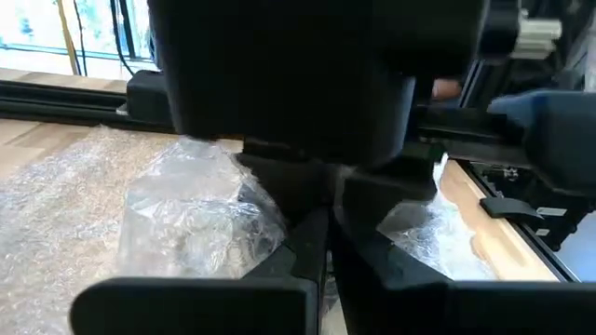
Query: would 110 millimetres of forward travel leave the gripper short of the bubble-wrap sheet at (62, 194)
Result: yes
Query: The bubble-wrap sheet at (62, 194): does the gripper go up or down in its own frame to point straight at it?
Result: down
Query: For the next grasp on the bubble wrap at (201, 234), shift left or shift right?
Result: left
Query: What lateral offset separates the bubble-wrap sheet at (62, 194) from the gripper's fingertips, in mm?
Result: 222 millimetres to the left
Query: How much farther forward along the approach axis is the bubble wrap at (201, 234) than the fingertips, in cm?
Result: about 1.6 centimetres
